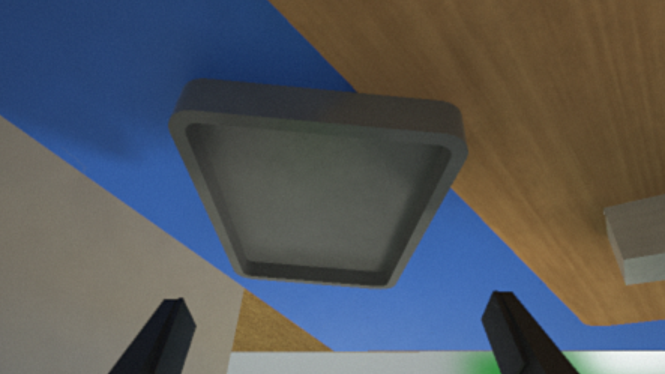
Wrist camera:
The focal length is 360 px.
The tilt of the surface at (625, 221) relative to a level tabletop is 90 degrees.
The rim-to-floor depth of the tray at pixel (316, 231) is 0.4 inches.
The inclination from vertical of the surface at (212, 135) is 89 degrees.
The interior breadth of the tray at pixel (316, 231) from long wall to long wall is 3.3 inches.
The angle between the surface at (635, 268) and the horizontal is 0 degrees.
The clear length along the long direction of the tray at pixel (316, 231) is 4.7 inches.
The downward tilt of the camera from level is 36 degrees.
